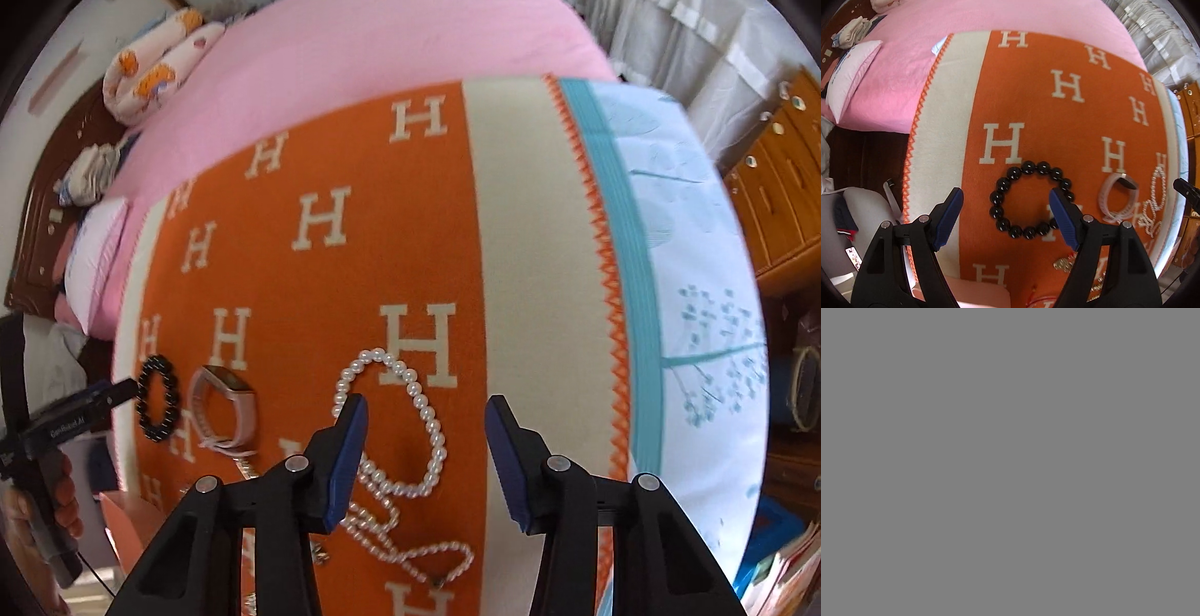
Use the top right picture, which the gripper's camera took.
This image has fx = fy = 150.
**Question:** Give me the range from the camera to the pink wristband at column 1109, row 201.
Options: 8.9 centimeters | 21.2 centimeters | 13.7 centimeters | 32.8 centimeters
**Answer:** 13.7 centimeters

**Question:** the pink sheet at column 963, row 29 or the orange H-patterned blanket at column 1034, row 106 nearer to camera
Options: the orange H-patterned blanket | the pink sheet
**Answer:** the orange H-patterned blanket

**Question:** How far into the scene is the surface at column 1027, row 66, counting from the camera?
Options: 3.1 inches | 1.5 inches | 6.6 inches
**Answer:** 6.6 inches

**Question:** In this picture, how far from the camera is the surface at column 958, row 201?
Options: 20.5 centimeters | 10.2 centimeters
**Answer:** 10.2 centimeters

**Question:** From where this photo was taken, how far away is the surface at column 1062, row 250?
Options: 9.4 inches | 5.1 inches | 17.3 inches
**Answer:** 5.1 inches

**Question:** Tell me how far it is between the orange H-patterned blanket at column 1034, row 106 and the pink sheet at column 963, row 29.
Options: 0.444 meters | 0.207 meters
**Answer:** 0.444 meters

